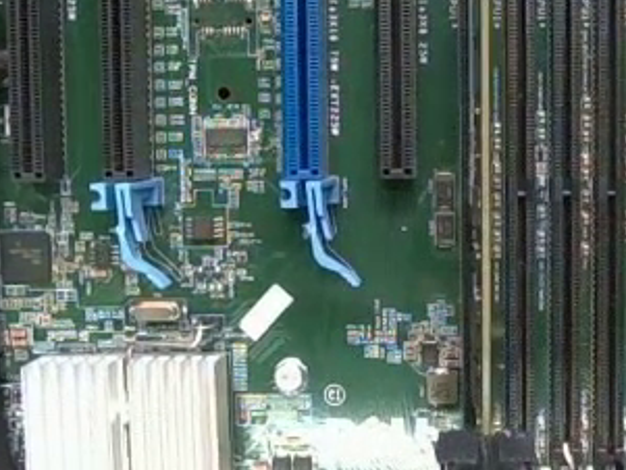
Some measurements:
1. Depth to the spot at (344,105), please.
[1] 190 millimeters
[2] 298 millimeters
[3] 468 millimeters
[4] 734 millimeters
[1] 190 millimeters
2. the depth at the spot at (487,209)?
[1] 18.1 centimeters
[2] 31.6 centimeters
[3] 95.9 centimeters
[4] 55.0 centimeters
[1] 18.1 centimeters
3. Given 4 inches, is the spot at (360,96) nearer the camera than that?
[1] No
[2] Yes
[1] No
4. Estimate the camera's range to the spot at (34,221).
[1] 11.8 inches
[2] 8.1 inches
[2] 8.1 inches
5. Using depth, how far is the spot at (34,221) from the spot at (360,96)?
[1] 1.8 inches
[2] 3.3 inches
[2] 3.3 inches
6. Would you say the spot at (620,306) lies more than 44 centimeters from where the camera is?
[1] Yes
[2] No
[2] No
